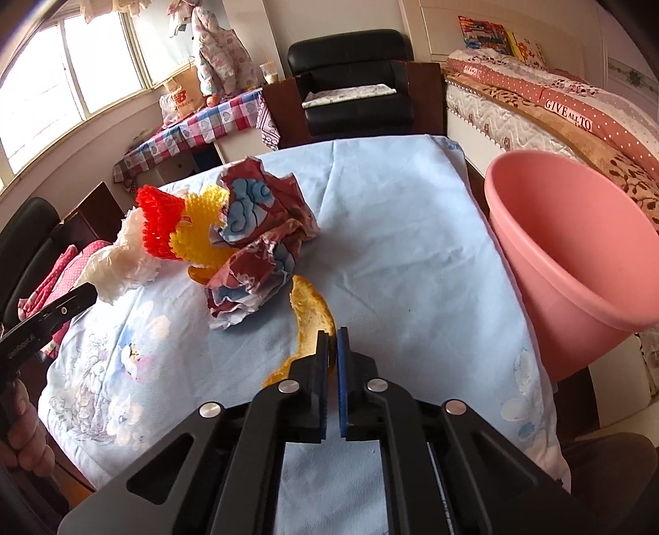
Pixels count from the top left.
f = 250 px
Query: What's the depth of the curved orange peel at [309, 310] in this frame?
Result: Its depth is about 13.5cm.
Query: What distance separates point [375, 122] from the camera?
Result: Close to 112.5cm.
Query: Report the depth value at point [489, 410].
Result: Roughly 9.5cm.
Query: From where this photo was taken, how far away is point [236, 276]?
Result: I'd estimate 16.1cm.
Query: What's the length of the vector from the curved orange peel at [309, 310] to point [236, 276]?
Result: Roughly 6.0cm in a straight line.
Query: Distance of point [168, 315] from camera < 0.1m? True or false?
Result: False.
